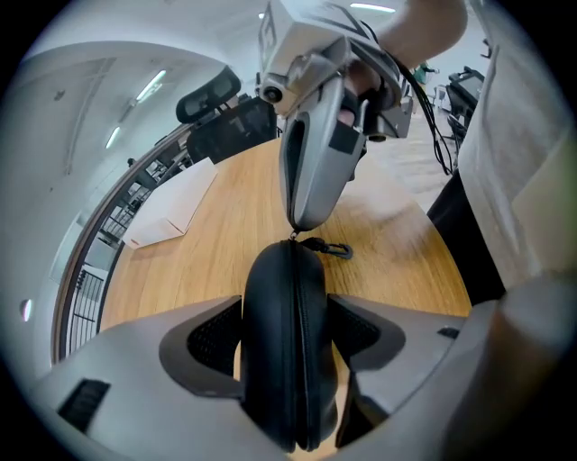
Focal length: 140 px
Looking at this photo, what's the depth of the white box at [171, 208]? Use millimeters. 222 mm
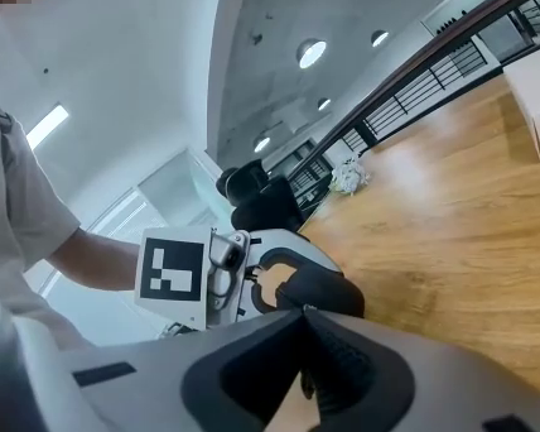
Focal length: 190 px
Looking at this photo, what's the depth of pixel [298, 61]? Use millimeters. 2326 mm
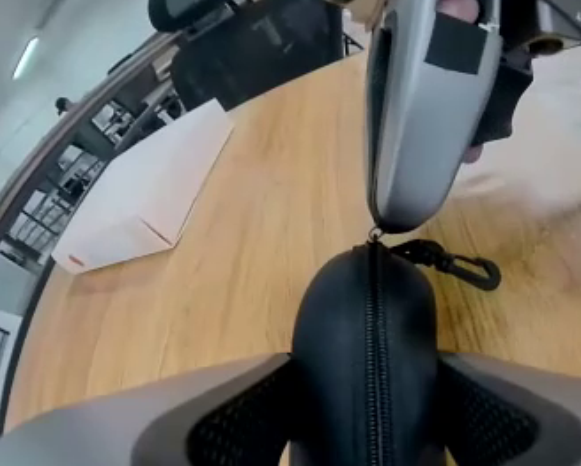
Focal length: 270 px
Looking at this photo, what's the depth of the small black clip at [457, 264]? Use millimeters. 135 mm
